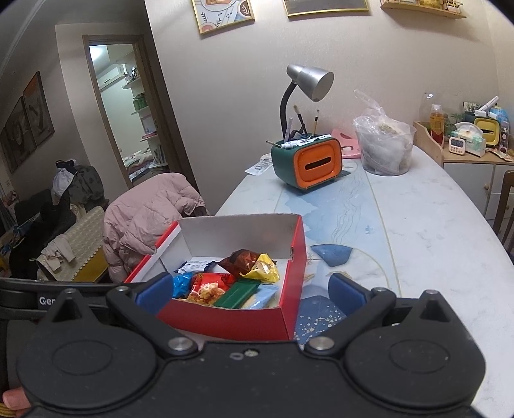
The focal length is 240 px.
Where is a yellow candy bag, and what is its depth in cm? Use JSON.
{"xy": [265, 270], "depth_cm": 38.4}
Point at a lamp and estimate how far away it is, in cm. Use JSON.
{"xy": [314, 82], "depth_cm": 70.2}
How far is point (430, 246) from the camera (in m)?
0.398
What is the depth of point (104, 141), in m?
1.749
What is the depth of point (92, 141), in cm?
162.3
